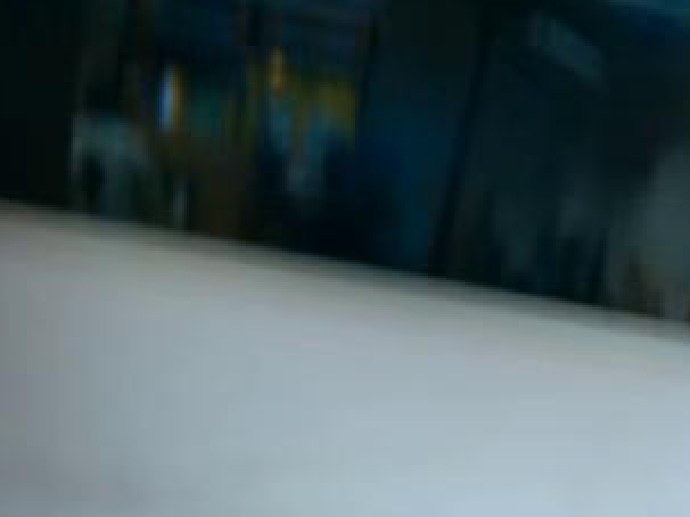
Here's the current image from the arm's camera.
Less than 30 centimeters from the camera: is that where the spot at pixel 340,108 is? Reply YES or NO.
NO
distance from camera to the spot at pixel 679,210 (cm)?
Around 76.1 centimeters.
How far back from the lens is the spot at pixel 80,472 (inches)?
Approximately 29.7 inches.
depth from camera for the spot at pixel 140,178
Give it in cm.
75.3 centimeters or so.
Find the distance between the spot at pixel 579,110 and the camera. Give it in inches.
Its depth is about 29.6 inches.
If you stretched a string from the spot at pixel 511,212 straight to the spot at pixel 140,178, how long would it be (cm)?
My estimate is 37.4 centimeters.
